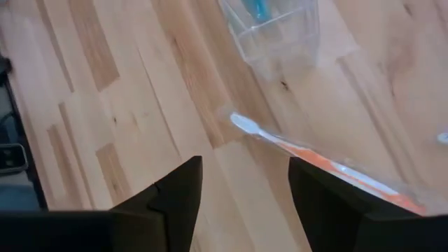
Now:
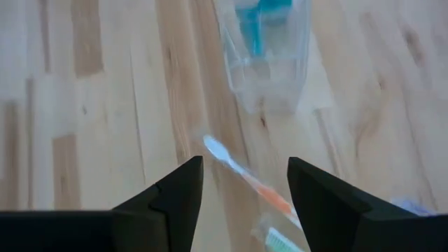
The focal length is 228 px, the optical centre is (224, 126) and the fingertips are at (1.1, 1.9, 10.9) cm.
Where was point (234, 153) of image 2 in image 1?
[263, 124]
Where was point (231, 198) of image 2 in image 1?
[270, 167]
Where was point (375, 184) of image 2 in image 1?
[419, 121]
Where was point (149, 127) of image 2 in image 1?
[176, 119]
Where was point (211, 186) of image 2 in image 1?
[247, 158]
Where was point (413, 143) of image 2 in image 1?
out of view
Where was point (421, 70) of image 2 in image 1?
out of view
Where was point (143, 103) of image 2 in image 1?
[164, 98]
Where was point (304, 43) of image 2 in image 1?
out of view
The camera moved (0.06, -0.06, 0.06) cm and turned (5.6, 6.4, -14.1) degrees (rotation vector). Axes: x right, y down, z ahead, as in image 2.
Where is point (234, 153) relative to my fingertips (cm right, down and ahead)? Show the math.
Match in image 1: (263, 124)
Lens distortion: small
Corrected for the turn = (263, 124) rotated by (-5.6, -6.4, 14.1) degrees = (234, 152)
Parallax in y = 152 - 153 = -1 px, too small to triangulate
Depth by eye ≈ 24.3 cm
Right of the camera = (x - centre x) · depth / focal length = (234 - 224) · 24.3 / 228 = 1.1 cm
Down from the camera = (y - centre y) · depth / focal length = (153 - 126) · 24.3 / 228 = 2.9 cm
From the fingertips = (right, down, depth) - fingertips = (1.1, 2.9, 24.3) - (1.1, 1.9, 10.9) = (0.0, 1.0, 13.4) cm
Would the fingertips close on that exact spot? no
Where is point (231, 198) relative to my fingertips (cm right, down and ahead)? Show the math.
Match in image 1: (270, 167)
Lens distortion: small
Corrected for the turn = (270, 167) rotated by (-5.6, -6.4, 14.1) degrees = (231, 197)
Parallax in y = 197 - 198 = -1 px, too small to triangulate
Depth by eye ≈ 23.6 cm
Right of the camera = (x - centre x) · depth / focal length = (231 - 224) · 23.6 / 228 = 0.7 cm
Down from the camera = (y - centre y) · depth / focal length = (198 - 126) · 23.6 / 228 = 7.5 cm
From the fingertips = (right, down, depth) - fingertips = (0.7, 7.5, 23.6) - (1.1, 1.9, 10.9) = (-0.4, 5.6, 12.7) cm
Would the fingertips close on that exact spot? no
